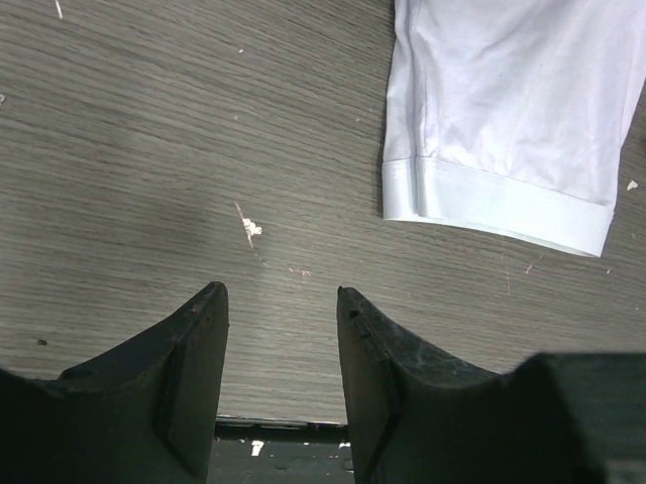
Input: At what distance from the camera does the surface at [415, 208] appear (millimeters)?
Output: The z-distance from the camera to the surface at [415, 208] is 231 millimeters.
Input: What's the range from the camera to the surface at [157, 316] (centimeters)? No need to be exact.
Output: Relative to the camera, the surface at [157, 316] sits at a depth of 20 centimeters.
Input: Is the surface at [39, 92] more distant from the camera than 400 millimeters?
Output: nope
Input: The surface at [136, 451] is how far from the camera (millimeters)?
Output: Relative to the camera, the surface at [136, 451] sits at a depth of 59 millimeters.
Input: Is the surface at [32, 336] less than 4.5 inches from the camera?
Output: nope
